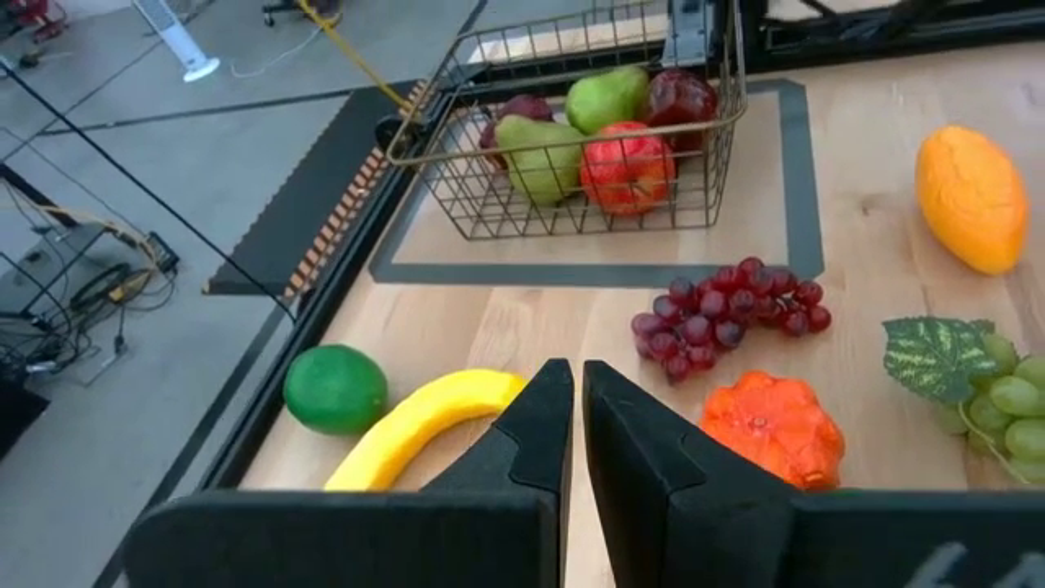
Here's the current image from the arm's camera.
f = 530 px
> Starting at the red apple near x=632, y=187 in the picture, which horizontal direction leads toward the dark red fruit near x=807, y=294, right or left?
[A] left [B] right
B
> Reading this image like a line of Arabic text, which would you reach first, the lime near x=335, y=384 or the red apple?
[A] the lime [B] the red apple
B
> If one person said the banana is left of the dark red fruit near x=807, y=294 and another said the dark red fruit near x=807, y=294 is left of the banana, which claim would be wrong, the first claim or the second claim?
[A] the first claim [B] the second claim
B
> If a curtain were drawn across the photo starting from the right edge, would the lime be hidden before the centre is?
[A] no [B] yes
A
